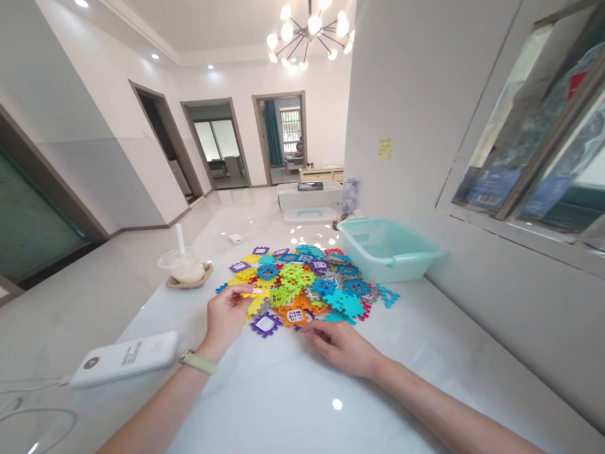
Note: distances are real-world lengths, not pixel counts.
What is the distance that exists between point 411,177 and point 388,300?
47.8 centimetres

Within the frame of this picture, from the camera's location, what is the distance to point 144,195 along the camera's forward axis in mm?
2244

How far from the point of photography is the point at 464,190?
1.414ft

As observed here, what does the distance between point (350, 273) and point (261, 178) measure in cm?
416.5

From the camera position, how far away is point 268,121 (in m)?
6.078

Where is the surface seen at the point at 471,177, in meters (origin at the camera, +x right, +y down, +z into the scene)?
(0.325, -0.126, 0.414)

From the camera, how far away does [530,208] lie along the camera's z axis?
0.353 m

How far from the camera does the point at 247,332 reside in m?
0.384

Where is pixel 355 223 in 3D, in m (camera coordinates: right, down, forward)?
(0.166, -0.013, 0.651)

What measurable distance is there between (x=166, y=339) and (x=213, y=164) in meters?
7.525

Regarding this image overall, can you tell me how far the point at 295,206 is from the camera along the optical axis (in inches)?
42.31

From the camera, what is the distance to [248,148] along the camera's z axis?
3875mm

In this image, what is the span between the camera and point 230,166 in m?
6.731

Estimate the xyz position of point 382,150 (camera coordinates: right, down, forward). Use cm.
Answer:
(24.9, -32.1, 64.6)

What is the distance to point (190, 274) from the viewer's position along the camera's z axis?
1.560ft

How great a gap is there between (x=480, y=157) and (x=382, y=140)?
0.321 m

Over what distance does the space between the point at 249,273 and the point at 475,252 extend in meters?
0.504

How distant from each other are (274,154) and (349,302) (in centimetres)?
774.3
